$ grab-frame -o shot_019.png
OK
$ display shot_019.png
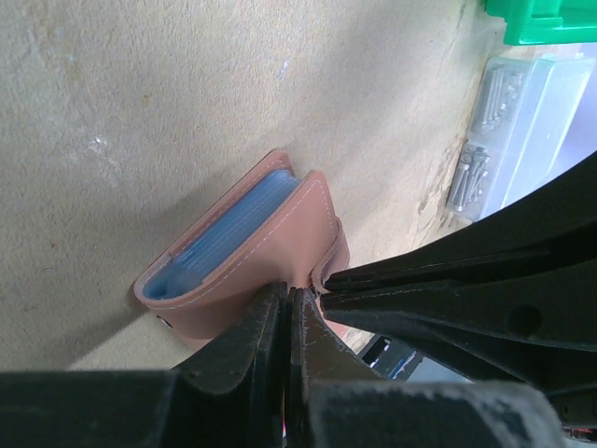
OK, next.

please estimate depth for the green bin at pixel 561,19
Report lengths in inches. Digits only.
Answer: 8.9
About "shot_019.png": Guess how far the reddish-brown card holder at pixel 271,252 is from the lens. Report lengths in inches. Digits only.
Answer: 5.4
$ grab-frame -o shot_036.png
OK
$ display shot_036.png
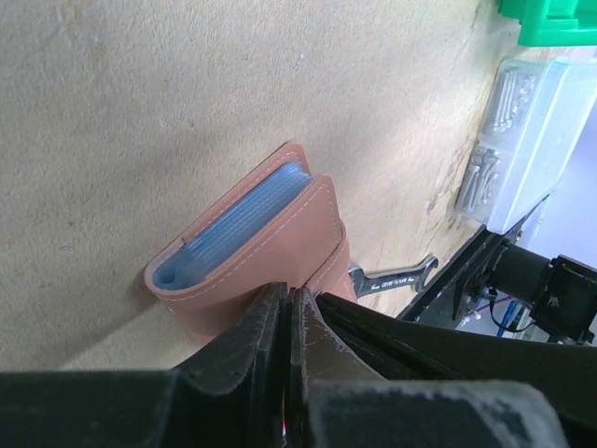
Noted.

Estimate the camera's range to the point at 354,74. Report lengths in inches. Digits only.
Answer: 6.8
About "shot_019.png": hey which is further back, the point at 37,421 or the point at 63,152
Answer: point at 63,152
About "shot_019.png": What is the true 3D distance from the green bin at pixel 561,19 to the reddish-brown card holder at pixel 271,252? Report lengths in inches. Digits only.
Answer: 8.7
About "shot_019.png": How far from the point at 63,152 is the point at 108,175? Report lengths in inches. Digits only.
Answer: 0.5
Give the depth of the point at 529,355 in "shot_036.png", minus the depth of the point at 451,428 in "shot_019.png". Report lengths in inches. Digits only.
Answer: 2.3
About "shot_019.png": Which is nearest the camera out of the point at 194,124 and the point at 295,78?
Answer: point at 194,124
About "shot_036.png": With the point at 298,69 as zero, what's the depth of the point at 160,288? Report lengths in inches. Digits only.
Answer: -0.8
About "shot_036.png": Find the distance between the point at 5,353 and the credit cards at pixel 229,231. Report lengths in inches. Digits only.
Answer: 2.8
